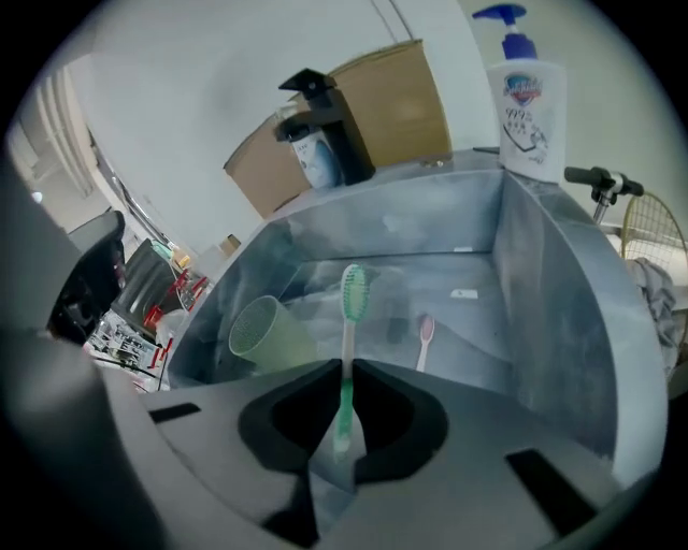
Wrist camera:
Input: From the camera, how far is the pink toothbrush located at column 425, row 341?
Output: About 17.7 cm.
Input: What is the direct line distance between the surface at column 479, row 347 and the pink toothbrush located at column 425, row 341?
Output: About 6.4 cm.
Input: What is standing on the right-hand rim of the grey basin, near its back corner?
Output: A white pump bottle
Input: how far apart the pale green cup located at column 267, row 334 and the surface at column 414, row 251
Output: About 25.3 cm.
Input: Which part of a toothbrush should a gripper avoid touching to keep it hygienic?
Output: The bristles
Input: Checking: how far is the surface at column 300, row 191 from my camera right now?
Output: About 39.6 cm.
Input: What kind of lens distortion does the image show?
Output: Fisheye distortion, with dark corners
